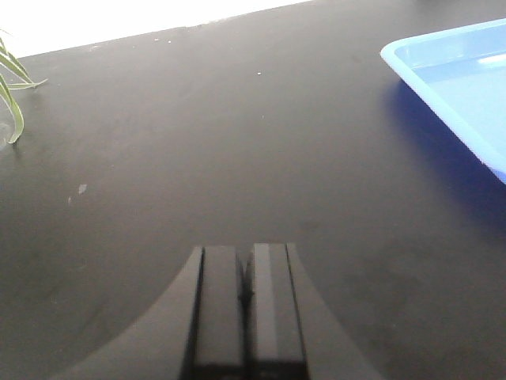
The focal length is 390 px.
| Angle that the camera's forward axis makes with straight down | 50 deg |
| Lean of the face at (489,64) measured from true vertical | 88 deg |
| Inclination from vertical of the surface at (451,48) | 10 deg |
